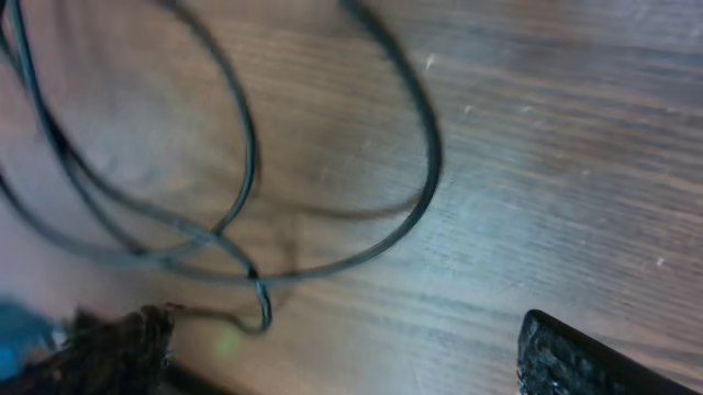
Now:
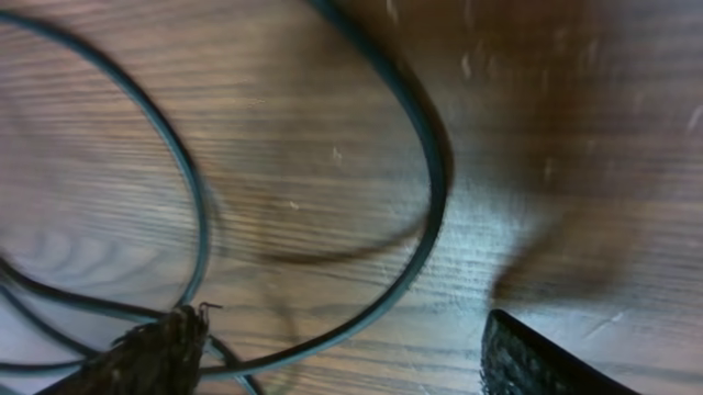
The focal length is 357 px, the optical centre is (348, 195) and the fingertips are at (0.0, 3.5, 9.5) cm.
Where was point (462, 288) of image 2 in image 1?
[430, 250]
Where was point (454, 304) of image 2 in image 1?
[421, 260]
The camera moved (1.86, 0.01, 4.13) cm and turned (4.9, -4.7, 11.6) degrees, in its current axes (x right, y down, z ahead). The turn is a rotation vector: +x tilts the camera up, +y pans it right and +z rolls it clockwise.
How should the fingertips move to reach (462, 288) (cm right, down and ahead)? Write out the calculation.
Match in image 1: (430, 250)
Lens distortion: small
Without the rotation = (430, 250) rotated by (-4.9, 4.7, -11.6) degrees = (476, 262)
Parallax in y = 262 - 288 = -26 px
Pixels from centre = 262 - 195 = 67 px
Depth = (focal length × move down - pixels from centre × move ahead) / parallax = (357 × 0.01 - 67 × 4.13) / (-26) = (3.57 - 276.71) / (-26) = -273.14 / (-26) = 10.5 cm
Right of the camera = (x - centre x) × depth / focal length = (462 - 348) × 10.5 / 357 = 3.4 cm
Down from the camera = (y - centre y) × depth / focal length = (288 - 195) × 10.5 / 357 = 2.7 cm
Offset = (right, down, depth) - fingertips = (3.4, 2.7, 10.5) - (0.0, 3.5, 9.5) = (3.4, -0.8, 1.0) cm
Between the fingers? maybe
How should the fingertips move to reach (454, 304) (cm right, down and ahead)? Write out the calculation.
Match in image 1: (421, 260)
Lens distortion: small
Without the rotation = (421, 260) rotated by (-4.9, 4.7, -11.6) degrees = (469, 274)
Parallax in y = 274 - 304 = -30 px
Pixels from centre = 274 - 195 = 79 px
Depth = (focal length × move down - pixels from centre × move ahead) / parallax = (357 × 0.01 - 79 × 4.13) / (-30) = (3.57 - 326.27) / (-30) = -322.7 / (-30) = 10.8 cm
Right of the camera = (x - centre x) × depth / focal length = (454 - 348) × 10.8 / 357 = 3.2 cm
Down from the camera = (y - centre y) × depth / focal length = (304 - 195) × 10.8 / 357 = 3.3 cm
Offset = (right, down, depth) - fingertips = (3.2, 3.3, 10.8) - (0.0, 3.5, 9.5) = (3.2, -0.2, 1.3) cm
Between the fingers? maybe
